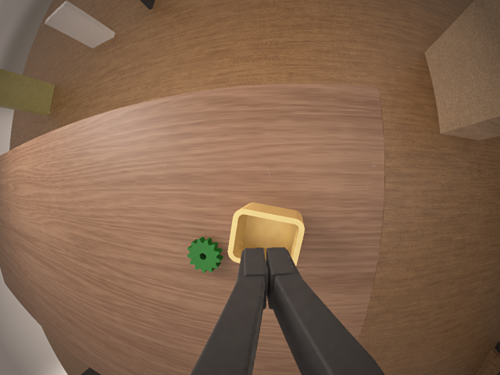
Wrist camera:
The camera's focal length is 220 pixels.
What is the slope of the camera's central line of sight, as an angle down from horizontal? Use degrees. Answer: 78
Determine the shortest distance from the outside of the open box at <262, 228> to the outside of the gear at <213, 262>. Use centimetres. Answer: 2.8
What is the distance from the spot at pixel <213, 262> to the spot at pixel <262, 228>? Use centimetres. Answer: 7.8
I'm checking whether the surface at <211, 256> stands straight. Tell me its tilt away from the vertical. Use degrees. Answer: 90
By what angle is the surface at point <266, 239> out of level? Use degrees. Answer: 0
